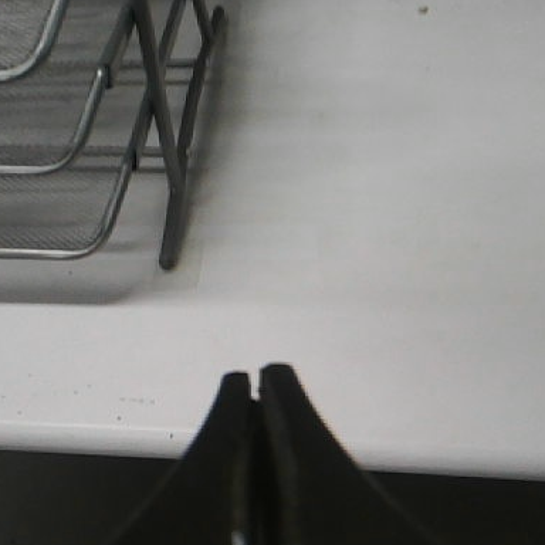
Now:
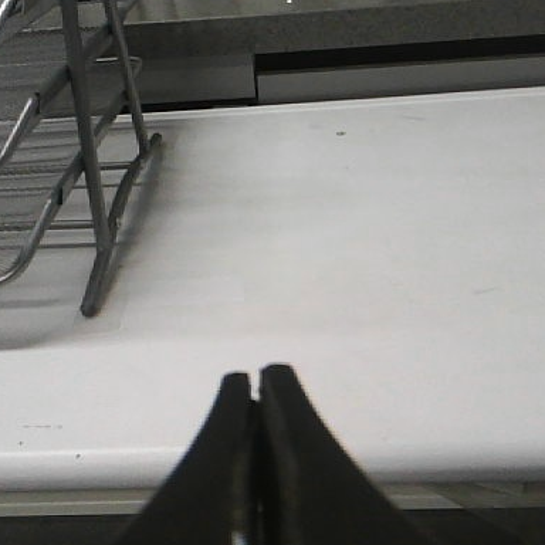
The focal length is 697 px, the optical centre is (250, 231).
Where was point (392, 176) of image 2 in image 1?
[478, 82]
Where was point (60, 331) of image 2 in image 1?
[141, 285]
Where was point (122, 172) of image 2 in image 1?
[188, 75]
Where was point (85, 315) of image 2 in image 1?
[164, 268]
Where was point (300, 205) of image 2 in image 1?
[376, 122]
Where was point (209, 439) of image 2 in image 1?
on the gripper
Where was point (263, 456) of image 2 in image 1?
on the gripper
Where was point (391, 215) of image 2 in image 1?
[474, 142]
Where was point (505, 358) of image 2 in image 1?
out of view
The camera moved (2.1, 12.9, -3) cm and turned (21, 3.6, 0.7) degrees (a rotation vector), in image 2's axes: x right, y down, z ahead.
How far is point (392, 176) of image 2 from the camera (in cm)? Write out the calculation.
In image 1: (478, 82)
Lens distortion: small
Without the rotation = (478, 82) rotated by (-21, -3.6, -0.7) degrees = (428, 339)
Disparity in y = 339 - 176 = 163 px
Pixels from centre = 339 - 231 = 108 px
Depth = (focal length · move down - pixels from centre · move ahead) / disparity = (697 · 12.9 - 108 · (-3)) / 163 = (8991.3 - (-324)) / 163 = 9315.3 / 163 = 57.1 cm
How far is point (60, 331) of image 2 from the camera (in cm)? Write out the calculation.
In image 1: (141, 285)
Lens distortion: small
Without the rotation = (141, 285) rotated by (-21, -3.6, -0.7) degrees = (84, 567)
Disparity in y = 567 - 331 = 236 px
Pixels from centre = 567 - 231 = 336 px
Depth = (focal length · move down - pixels from centre · move ahead) / disparity = (697 · 12.9 - 336 · (-3)) / 236 = (8991.3 - (-1008)) / 236 = 9999.3 / 236 = 42.4 cm
